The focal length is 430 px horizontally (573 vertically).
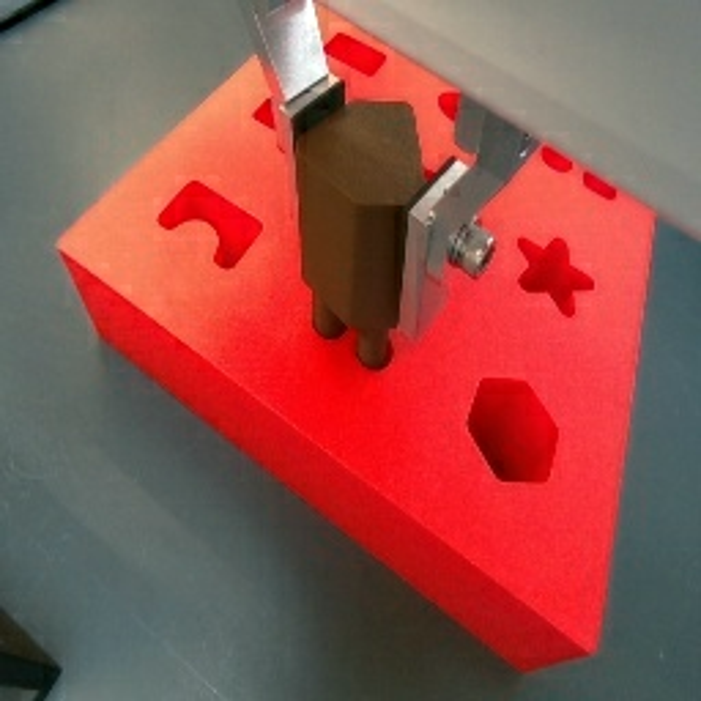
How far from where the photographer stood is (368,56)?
26.0cm

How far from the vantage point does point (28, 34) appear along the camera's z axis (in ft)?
1.031

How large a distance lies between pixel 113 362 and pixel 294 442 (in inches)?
4.31

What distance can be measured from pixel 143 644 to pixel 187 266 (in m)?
0.111

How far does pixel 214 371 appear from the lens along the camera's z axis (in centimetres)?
16.1

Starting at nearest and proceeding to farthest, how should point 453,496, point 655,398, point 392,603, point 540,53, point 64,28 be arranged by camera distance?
point 540,53, point 453,496, point 392,603, point 655,398, point 64,28

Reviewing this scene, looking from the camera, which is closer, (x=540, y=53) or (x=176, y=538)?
(x=540, y=53)

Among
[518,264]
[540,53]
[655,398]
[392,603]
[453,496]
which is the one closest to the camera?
[540,53]

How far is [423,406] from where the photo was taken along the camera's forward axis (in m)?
0.159

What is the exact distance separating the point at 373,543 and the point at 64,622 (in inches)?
4.74

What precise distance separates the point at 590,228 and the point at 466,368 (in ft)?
0.331

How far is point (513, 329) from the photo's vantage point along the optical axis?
17.9 centimetres

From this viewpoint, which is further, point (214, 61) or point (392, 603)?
point (214, 61)

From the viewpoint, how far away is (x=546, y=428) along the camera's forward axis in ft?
0.542

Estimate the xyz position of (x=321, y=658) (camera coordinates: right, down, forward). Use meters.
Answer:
(-0.008, 0.089, 0.164)

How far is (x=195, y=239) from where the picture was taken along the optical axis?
18.2 centimetres

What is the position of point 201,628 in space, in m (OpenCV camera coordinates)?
(-0.055, 0.081, 0.164)

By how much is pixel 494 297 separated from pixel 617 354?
0.054 metres

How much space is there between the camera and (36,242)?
235 mm

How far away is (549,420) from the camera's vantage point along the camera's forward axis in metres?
0.164

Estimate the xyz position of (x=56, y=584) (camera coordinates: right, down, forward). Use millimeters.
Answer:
(-112, 69, 166)

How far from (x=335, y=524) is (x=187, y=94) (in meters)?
0.253

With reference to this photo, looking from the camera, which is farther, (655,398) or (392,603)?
(655,398)
